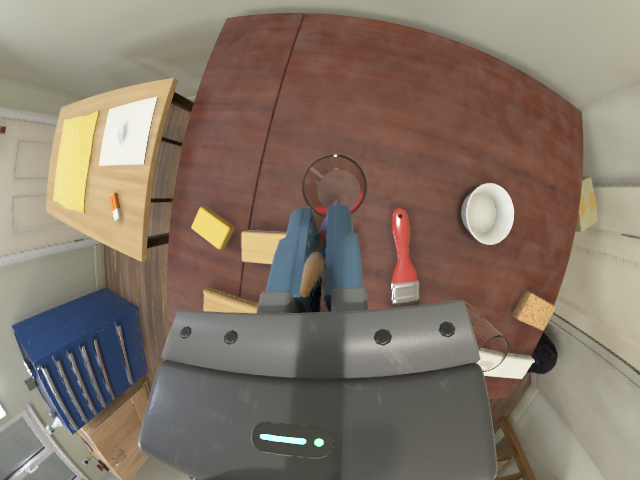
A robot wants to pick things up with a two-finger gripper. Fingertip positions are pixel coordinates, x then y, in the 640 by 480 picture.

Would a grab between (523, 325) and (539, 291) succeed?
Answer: Yes

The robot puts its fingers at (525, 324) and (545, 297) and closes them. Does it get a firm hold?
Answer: Yes

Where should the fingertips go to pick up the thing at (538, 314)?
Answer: [[524, 325], [540, 292]]

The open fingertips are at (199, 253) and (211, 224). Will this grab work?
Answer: No

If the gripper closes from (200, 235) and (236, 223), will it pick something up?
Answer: Yes

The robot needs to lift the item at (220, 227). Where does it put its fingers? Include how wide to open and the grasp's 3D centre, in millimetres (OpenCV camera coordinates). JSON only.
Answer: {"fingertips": [[204, 241], [221, 207]], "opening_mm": 82, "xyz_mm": [-212, -30, 449]}

